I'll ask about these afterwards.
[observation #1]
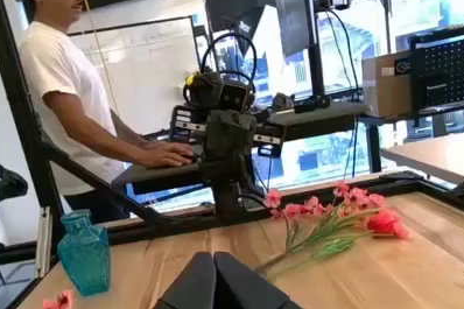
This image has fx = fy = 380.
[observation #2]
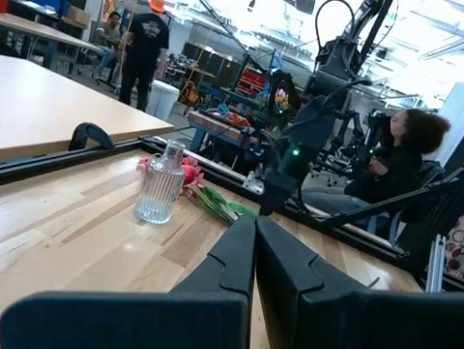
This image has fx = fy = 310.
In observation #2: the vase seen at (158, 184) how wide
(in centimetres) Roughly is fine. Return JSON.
{"answer_cm": 6}
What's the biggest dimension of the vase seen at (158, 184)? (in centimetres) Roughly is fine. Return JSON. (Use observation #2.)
{"answer_cm": 13}
